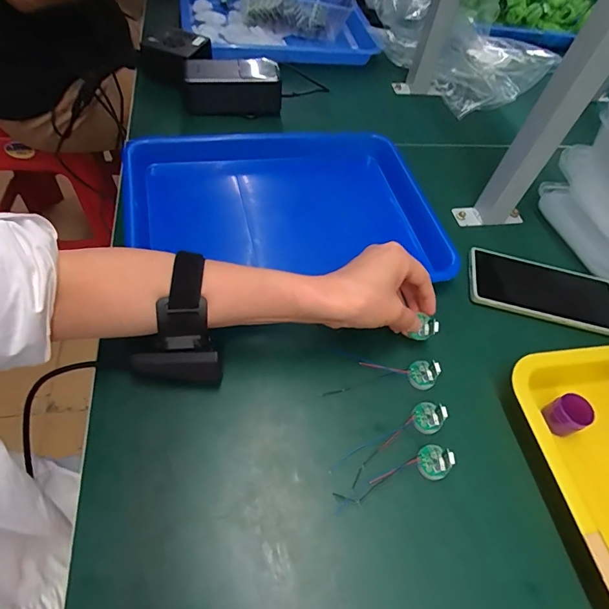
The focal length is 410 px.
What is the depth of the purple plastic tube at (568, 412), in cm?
35.6
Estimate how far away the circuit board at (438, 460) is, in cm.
33.3
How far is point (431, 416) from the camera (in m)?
0.343
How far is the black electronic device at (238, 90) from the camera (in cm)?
55.7
